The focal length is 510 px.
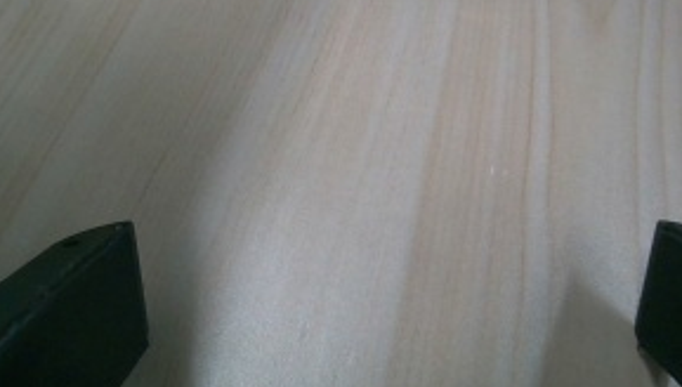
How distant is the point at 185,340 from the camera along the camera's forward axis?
0.310 ft

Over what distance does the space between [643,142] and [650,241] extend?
0.025 metres

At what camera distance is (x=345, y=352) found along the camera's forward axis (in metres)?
0.094

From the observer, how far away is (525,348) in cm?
9.5

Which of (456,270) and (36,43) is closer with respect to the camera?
(456,270)

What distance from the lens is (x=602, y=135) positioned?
0.386 feet

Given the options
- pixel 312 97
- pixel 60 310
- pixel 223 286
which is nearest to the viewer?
pixel 60 310

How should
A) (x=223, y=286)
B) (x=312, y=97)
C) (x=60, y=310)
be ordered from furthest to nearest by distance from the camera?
(x=312, y=97), (x=223, y=286), (x=60, y=310)

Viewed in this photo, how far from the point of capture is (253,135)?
0.383 ft

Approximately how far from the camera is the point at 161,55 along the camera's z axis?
128 millimetres

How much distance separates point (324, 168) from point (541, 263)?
4.9 centimetres

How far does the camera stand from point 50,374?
62 mm

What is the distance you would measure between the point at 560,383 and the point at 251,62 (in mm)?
98

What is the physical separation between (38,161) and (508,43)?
0.115 m

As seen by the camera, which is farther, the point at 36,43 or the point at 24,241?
the point at 36,43

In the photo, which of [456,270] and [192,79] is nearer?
[456,270]

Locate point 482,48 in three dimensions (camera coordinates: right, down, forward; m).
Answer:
(0.036, -0.037, 0.130)

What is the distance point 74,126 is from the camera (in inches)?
4.61

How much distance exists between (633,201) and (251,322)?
0.275 ft

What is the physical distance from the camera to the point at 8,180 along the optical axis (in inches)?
4.34

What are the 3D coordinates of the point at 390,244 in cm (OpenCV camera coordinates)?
(1.0, 1.0, 10.4)

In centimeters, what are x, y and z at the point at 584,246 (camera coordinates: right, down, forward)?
(5.0, 1.1, 10.4)

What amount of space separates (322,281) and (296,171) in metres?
0.026
